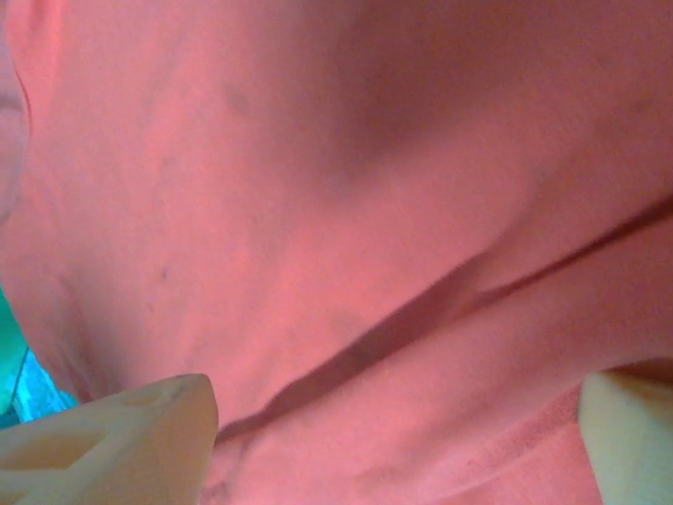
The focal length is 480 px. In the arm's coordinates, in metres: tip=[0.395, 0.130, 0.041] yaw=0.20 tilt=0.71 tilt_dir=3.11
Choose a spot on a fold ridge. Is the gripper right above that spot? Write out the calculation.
Fold ridge: pixel (487, 285)
Spot straight below the gripper: (468, 338)
Offset right in the picture ~ 0.004 m
Offset up in the picture ~ 0.015 m
Picture right, in the arm's axes = (cos(yaw), sin(yaw)) = (cos(0.20), sin(0.20)) = (0.980, 0.199)
Picture up, in the arm's axes = (-sin(yaw), cos(yaw)) = (-0.199, 0.980)
Move = offset right * picture right + offset up * picture up = 0.004 * (0.980, 0.199) + 0.015 * (-0.199, 0.980) = (0.001, 0.015) m
Goal = tip + move = (0.395, 0.130) + (0.001, 0.015) = (0.396, 0.145) m
Distance to move = sqrt(0.001**2 + 0.015**2) = 0.015 m
Lined up (within 0.02 m)? 0.015 < 0.02, so yes
